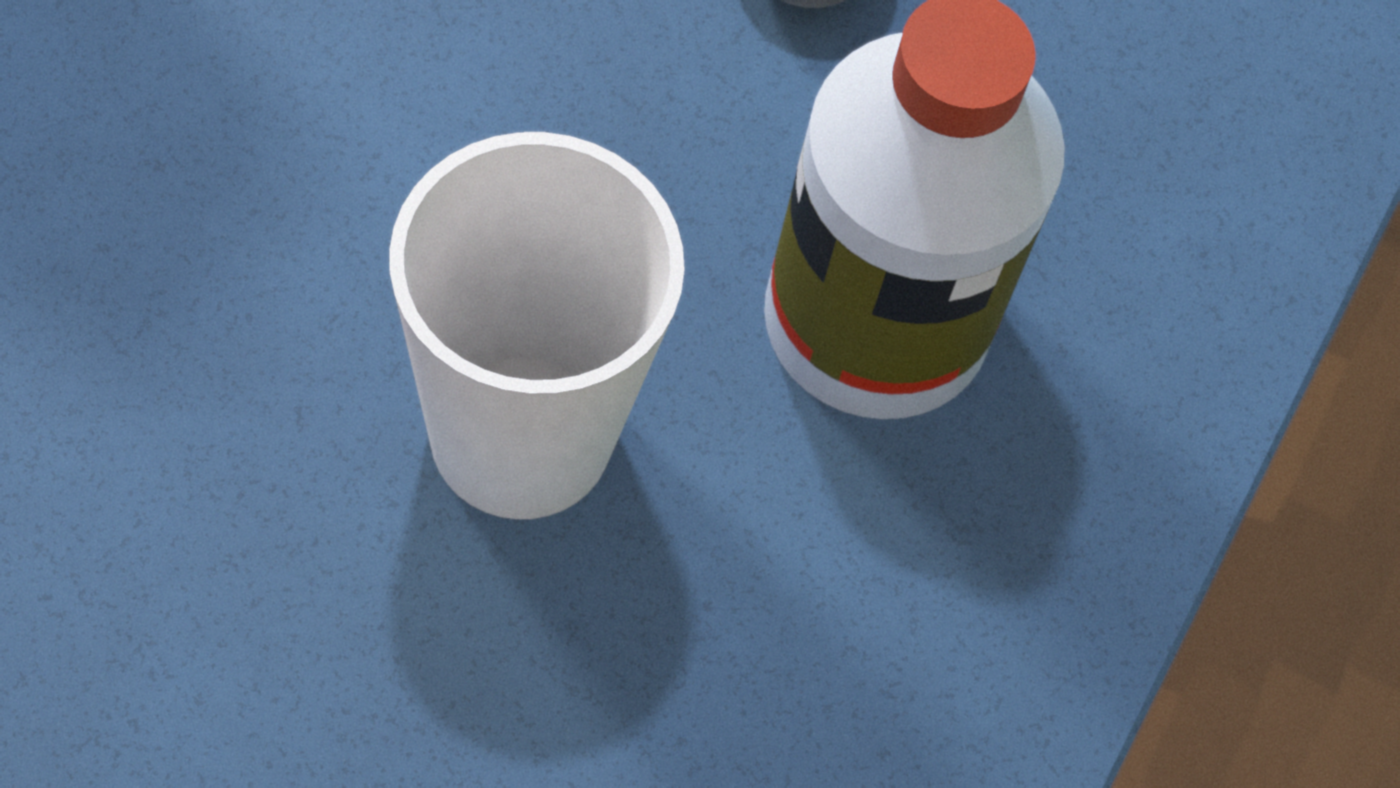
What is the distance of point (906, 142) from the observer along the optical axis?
25.01 inches

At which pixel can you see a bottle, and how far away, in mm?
(913, 211), 642 mm

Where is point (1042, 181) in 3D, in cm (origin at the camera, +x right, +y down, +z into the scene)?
(7.9, -4.9, 65.1)

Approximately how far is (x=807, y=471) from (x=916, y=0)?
147 millimetres

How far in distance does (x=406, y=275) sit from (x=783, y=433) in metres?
0.132

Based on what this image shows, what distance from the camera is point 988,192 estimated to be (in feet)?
2.103

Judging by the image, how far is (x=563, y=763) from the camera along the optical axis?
2.237 ft

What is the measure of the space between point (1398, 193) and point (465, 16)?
25.9 cm

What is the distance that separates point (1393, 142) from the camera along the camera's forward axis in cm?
77.9

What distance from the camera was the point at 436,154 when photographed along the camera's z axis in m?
0.749

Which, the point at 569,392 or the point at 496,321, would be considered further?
the point at 496,321

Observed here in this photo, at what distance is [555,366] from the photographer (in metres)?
0.722

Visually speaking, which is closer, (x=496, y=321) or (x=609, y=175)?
(x=609, y=175)

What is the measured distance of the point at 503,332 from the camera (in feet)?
2.329

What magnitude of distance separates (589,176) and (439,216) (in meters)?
0.036

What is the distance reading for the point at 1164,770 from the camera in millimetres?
1640

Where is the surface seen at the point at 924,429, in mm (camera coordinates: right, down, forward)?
(58, 9, 729)

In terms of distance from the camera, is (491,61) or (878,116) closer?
(878,116)
